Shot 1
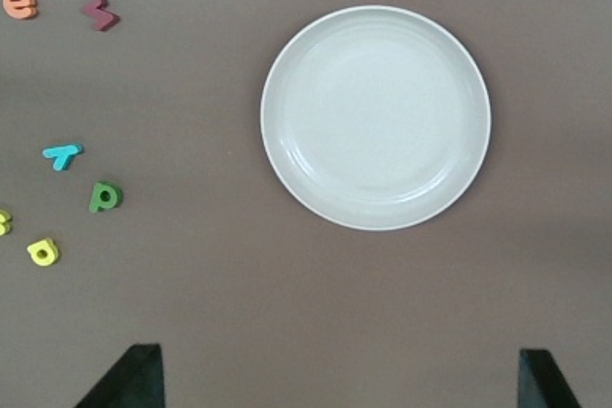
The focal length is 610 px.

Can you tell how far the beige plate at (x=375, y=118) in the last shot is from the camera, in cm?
The camera is 54.1cm from the beige plate at (x=375, y=118) in the last shot.

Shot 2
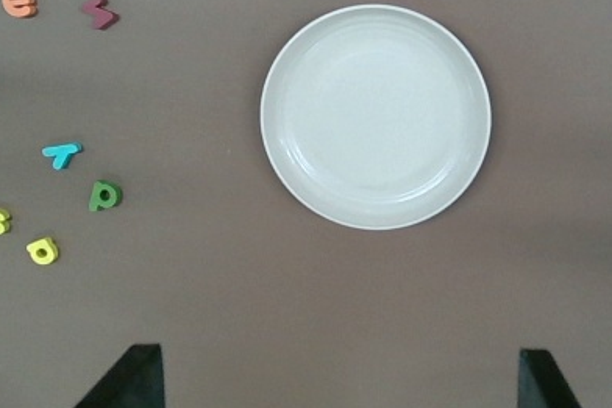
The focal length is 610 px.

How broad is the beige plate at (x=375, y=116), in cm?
Around 20.0cm across.

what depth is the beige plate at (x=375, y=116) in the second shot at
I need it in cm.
Depth: 54.0cm.

